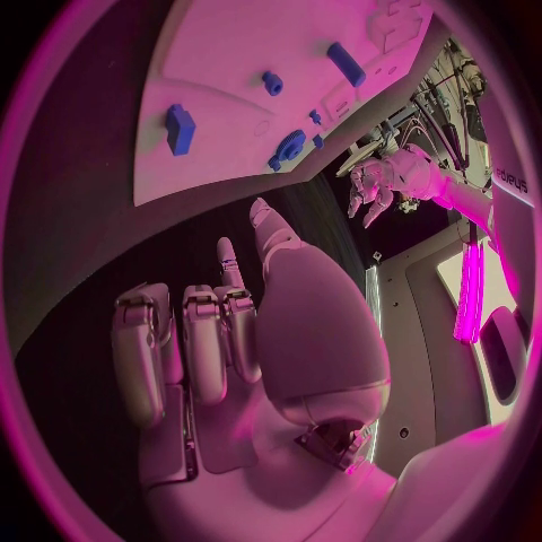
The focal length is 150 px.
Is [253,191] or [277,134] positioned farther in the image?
[253,191]

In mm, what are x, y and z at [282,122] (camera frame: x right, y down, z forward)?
(22, -165, 173)

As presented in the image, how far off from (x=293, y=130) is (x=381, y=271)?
263.6 centimetres

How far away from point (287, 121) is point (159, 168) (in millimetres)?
173

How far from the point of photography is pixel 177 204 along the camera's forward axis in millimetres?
192

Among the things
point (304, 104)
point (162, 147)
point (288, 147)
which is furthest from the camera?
point (288, 147)

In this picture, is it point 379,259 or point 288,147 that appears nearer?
point 288,147

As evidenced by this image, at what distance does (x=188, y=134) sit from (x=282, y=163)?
0.281 meters

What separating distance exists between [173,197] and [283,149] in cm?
18.6

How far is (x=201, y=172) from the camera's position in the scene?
0.162 meters

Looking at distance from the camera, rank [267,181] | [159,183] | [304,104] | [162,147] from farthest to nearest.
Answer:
[267,181]
[304,104]
[159,183]
[162,147]

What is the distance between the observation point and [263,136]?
0.586 ft

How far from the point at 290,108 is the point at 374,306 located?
2238 mm

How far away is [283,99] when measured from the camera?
0.124 meters

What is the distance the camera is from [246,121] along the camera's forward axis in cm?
13.4

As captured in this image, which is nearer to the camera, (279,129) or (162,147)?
(162,147)

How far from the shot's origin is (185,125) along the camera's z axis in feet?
0.236

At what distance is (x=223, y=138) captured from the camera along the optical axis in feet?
0.448

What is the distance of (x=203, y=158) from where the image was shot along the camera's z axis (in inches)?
5.69

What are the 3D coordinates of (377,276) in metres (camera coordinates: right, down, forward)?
(1.797, 0.072, 2.085)

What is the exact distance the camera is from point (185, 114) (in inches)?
2.91

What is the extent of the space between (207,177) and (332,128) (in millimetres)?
304

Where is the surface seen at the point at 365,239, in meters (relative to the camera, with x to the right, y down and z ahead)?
(1.641, -0.410, 2.210)
